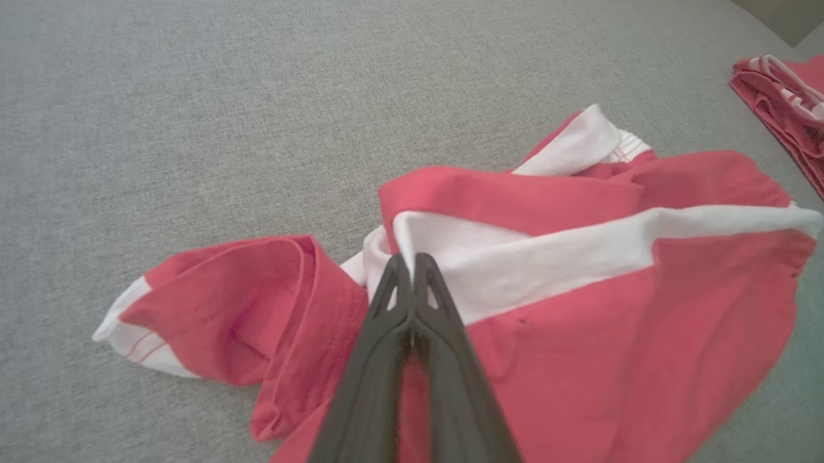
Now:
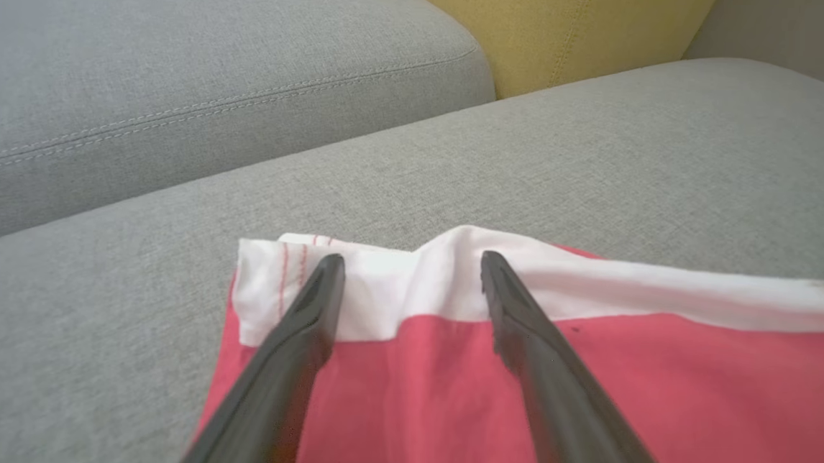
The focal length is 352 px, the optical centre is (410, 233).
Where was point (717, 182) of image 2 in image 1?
[599, 27]
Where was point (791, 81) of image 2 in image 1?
[722, 8]
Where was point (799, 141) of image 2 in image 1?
[680, 30]
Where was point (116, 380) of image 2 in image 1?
[282, 19]
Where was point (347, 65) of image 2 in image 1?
out of view
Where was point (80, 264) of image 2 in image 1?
out of view
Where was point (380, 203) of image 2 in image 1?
out of view
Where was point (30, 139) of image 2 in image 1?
out of view
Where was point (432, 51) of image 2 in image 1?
out of view
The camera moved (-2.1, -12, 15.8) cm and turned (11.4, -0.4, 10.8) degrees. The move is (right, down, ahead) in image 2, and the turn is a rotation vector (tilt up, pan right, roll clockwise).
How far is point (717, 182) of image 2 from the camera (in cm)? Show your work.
Match in image 1: (599, 27)
Lens distortion: too large to triangulate
Depth by eye ≈ 17.6 cm
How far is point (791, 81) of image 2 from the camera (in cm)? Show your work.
Match in image 1: (722, 8)
Lens distortion: too large to triangulate
Depth by eye ≈ 31.9 cm
